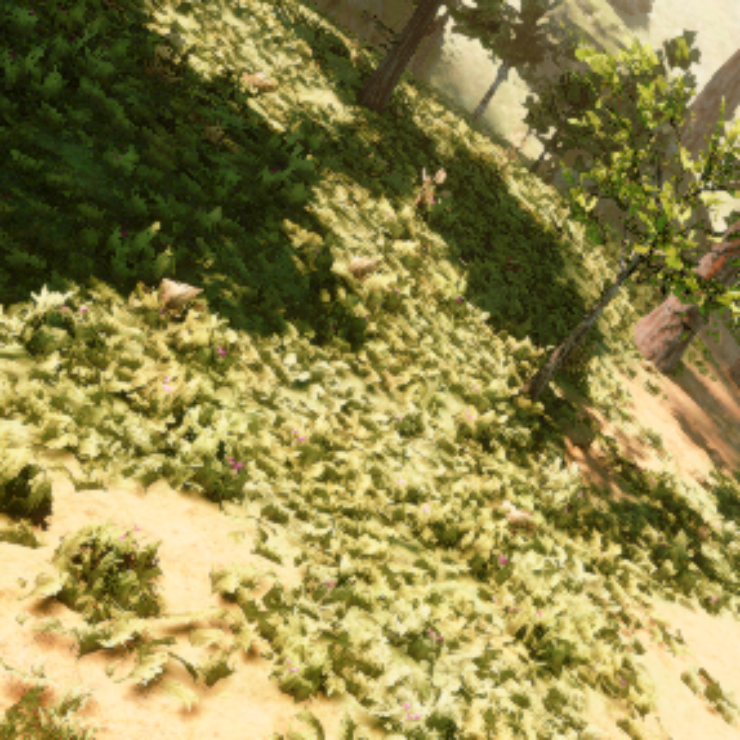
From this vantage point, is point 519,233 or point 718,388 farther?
point 718,388

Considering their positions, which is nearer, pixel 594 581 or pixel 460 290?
pixel 594 581

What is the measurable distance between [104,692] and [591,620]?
5.50m

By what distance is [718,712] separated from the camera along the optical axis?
808 cm

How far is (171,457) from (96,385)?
92 centimetres

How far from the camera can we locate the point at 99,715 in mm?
4669

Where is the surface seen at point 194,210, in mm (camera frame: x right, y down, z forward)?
(-1909, -1808, 10493)

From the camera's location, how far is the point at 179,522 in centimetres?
661

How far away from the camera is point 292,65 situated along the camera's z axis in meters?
15.9

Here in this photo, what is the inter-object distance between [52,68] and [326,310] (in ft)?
13.2

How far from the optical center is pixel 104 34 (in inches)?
497

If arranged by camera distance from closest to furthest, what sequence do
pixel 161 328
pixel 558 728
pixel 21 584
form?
pixel 21 584
pixel 558 728
pixel 161 328

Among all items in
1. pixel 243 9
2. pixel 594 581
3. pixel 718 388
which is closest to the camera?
pixel 594 581

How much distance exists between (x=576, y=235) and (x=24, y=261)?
13.9 m

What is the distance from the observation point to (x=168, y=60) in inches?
483

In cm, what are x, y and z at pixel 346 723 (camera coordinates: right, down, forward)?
(-13, 233, 536)

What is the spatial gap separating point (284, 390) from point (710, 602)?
6.38m

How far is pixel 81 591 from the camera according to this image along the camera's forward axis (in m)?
5.31

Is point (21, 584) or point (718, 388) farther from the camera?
point (718, 388)

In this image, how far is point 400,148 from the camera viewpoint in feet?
53.3

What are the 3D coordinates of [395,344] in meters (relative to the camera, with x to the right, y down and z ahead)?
(0.43, -0.31, 11.15)

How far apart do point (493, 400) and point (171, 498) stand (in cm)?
577

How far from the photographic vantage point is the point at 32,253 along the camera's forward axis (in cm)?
856
